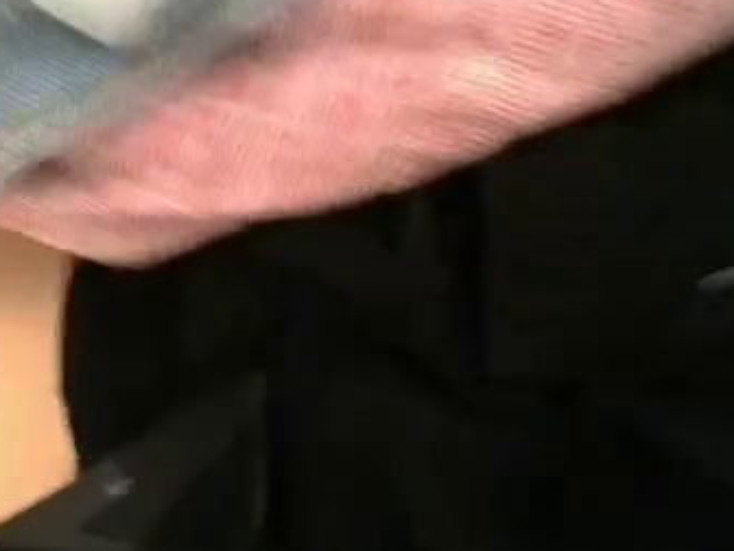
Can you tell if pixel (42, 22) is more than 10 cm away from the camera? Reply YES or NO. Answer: NO
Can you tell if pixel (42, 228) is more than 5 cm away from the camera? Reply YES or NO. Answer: YES
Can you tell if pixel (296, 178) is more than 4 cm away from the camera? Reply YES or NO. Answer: YES
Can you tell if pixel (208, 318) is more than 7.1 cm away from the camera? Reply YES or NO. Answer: YES
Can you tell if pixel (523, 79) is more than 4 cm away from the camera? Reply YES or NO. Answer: YES
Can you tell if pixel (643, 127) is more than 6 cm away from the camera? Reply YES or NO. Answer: YES
